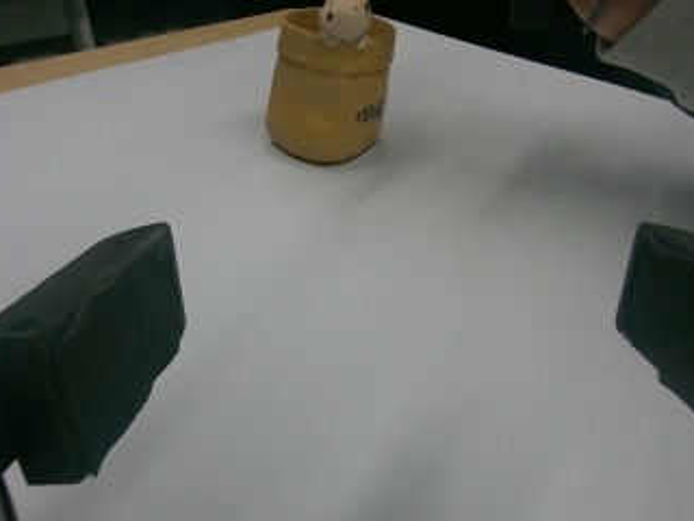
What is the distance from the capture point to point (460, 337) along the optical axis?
8.34 inches

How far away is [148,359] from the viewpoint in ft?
0.254

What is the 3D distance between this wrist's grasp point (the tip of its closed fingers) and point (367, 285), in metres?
0.122

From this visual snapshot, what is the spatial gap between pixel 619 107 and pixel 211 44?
41.8cm

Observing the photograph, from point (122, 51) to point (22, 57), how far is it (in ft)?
4.536

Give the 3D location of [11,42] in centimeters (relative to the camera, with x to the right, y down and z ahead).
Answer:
(-102.4, -66.8, 147.6)

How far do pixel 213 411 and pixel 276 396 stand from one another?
0.023 metres

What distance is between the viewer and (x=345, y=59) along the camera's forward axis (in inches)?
10.68

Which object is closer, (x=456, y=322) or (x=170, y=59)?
(x=456, y=322)

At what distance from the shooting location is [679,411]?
0.192 metres

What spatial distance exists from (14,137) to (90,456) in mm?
313

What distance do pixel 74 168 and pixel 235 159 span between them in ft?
0.304

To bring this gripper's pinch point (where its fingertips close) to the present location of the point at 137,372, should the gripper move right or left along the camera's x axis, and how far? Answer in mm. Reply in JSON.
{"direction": "left", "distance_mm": 47}

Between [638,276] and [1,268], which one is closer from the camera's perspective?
[638,276]

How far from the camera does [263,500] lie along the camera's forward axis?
5.94 inches

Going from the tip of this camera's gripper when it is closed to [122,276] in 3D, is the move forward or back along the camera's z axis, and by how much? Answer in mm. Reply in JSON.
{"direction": "back", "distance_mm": 39}

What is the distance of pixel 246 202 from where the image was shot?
0.904ft

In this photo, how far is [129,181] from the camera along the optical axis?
280mm

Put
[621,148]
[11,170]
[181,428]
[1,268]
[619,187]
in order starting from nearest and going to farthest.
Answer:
1. [181,428]
2. [1,268]
3. [11,170]
4. [619,187]
5. [621,148]

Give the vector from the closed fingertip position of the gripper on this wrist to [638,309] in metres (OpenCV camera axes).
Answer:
(0.037, 0.007, -0.030)

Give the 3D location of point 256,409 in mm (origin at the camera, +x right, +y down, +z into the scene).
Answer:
(-33, 55, 175)

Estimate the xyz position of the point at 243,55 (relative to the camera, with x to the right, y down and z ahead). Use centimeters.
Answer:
(-9.9, -19.7, 45.6)

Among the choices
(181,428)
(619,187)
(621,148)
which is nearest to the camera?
(181,428)

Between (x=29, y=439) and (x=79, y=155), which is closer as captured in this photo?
(x=29, y=439)

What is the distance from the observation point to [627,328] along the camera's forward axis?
84mm

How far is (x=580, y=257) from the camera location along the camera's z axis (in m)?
0.269

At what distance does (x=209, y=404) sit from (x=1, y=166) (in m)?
0.209
